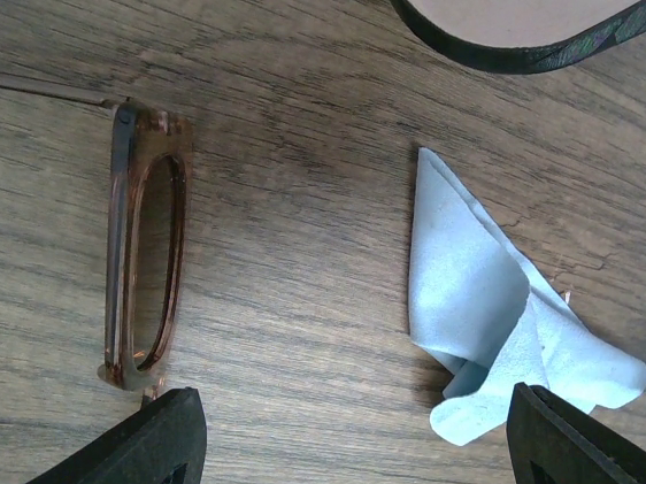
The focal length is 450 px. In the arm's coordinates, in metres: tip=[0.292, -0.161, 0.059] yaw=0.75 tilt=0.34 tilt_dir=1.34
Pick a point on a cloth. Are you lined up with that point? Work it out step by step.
Cloth: pixel (485, 314)
Spot straight below the gripper: (308, 319)
Gap right in the image: about 0.056 m
Gap up in the image: about 0.000 m
Image right, in the arm's axes = (cos(yaw), sin(yaw)) = (cos(0.75), sin(0.75)) = (0.732, 0.682)
Image up, in the arm's axes = (-sin(yaw), cos(yaw)) = (-0.682, 0.732)
Move = gap right * image right + gap up * image up = 0.056 * (0.732, 0.682) + 0.000 * (-0.682, 0.732) = (0.041, 0.038) m
Target = tip + move = (0.292, -0.161) + (0.041, 0.038) = (0.333, -0.123) m
Length of the move = sqrt(0.041^2 + 0.038^2) = 0.056 m
Lined up (within 0.02 m)? 0.056 >= 0.02, so no
